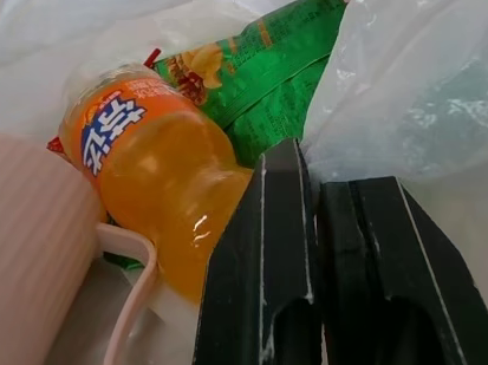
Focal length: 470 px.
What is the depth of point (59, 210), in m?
0.17
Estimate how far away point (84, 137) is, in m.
0.18
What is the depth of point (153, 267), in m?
0.17
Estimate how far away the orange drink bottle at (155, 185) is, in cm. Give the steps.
Real size ~ 5.1 cm
Edge pixels: (115, 221), (220, 129)
Size in the image = sqrt((220 - 115)**2 + (221 - 129)**2) = 140 px
Depth = focal length * real size / size in the image = 470 * 5.1 / 140 = 17.1 cm
